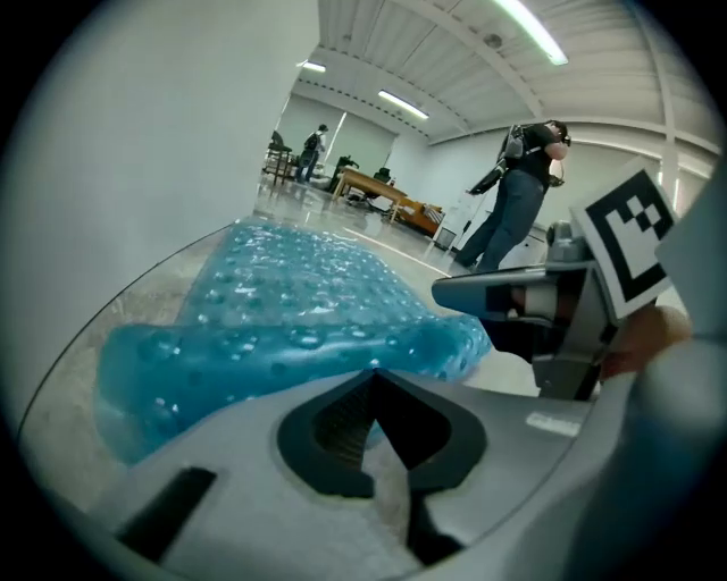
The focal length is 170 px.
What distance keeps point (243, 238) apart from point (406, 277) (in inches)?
16.15

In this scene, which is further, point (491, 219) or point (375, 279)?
point (491, 219)

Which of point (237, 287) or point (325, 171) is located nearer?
point (237, 287)

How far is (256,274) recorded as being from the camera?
8.68 inches

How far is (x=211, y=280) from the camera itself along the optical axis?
0.556ft

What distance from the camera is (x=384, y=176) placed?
12.387 ft

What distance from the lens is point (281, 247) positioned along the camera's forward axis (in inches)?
12.72

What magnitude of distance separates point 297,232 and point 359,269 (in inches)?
8.62

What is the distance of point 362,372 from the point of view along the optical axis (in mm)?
103

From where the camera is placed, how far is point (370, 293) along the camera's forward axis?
1.010 ft

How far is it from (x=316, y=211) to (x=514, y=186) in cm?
151.2

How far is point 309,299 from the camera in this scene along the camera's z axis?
8.87 inches

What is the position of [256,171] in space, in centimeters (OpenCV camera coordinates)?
(-29.7, -31.1, 35.0)

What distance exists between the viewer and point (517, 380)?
9.91 inches

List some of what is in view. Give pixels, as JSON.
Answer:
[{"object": "roll", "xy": [285, 342]}]

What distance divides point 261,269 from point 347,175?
2167mm

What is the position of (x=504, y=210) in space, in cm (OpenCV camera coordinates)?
(115.1, -67.2, 114.8)

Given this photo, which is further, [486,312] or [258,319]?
[258,319]
